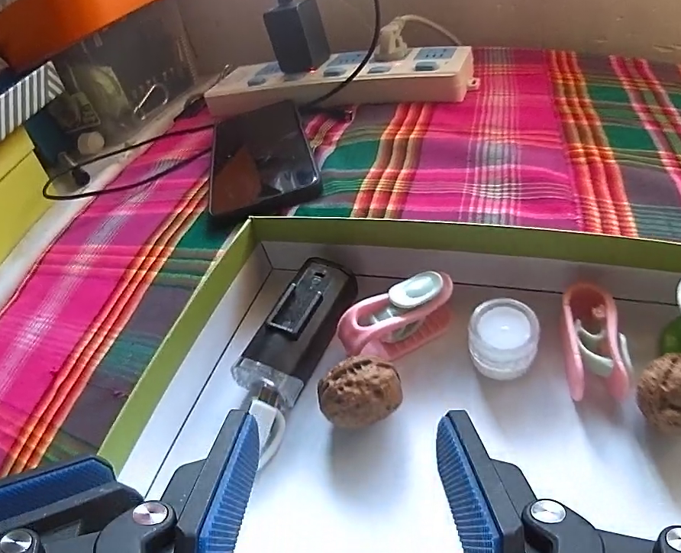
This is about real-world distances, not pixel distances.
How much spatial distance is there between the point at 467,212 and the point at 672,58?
376mm

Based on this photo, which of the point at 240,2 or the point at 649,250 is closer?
the point at 649,250

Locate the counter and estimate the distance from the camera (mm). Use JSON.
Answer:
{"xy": [499, 158], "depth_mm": 276}

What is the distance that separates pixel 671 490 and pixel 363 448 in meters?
0.115

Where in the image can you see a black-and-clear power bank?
(297, 318)

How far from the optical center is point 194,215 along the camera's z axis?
0.313m

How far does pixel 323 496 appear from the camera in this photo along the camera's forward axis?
154mm

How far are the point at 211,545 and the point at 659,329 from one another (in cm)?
18.3

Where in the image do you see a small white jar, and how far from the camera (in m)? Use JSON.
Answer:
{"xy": [503, 338], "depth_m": 0.163}

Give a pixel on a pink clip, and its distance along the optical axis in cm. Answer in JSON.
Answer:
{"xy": [395, 315], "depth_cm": 18.2}

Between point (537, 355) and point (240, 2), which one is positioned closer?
point (537, 355)

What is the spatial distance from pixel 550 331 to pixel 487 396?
0.040 metres

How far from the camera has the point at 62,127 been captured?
49.6 centimetres

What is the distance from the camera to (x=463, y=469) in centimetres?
9.2

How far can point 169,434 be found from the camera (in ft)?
0.587

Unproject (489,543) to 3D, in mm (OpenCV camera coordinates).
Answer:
(27, 47, 71)

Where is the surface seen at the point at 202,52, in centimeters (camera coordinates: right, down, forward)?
(-18.4, -30.3, 56.2)

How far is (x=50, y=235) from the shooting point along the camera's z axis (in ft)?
1.207

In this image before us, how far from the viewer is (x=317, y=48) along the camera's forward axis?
399mm

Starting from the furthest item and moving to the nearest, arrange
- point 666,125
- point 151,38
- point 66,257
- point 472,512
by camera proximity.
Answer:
point 151,38 > point 66,257 > point 666,125 > point 472,512

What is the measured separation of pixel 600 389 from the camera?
0.155 m
